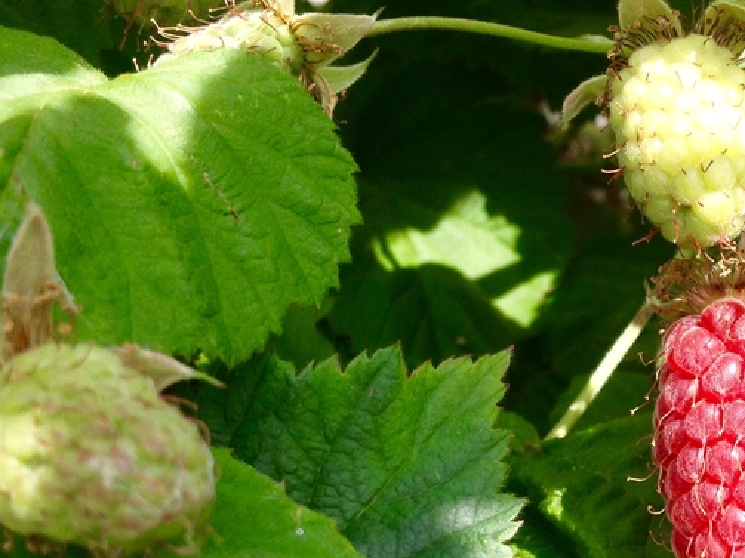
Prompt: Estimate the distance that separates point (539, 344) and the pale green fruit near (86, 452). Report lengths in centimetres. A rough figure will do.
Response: 12 centimetres.

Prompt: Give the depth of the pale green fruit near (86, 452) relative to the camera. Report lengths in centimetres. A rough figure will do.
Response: 16 centimetres.

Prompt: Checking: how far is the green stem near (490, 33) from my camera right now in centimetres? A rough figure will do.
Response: 23 centimetres.

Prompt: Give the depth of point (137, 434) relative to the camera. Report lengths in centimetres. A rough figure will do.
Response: 16 centimetres.

